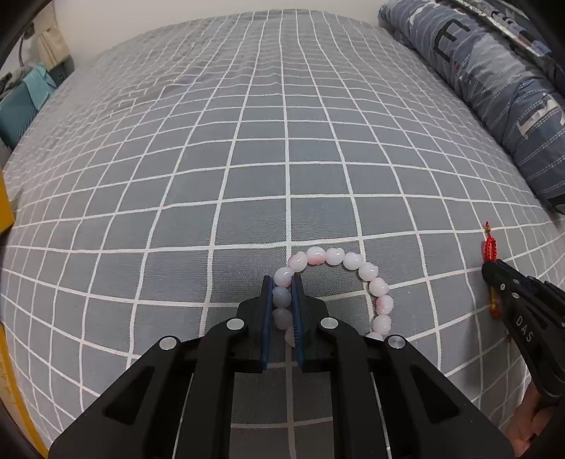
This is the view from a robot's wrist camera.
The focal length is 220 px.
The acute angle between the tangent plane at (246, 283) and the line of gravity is 90 degrees.
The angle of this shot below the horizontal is 59 degrees.
